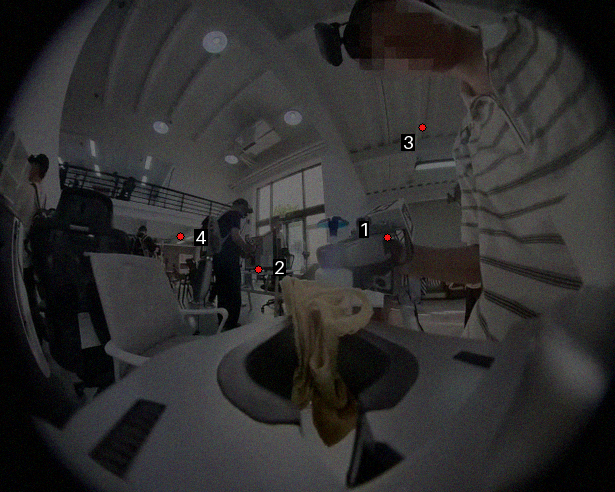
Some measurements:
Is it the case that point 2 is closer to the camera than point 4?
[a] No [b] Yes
b
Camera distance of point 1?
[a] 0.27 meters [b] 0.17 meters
b
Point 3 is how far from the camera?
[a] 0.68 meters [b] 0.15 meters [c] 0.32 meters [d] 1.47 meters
d
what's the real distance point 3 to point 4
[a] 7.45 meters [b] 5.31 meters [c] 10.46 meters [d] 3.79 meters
a
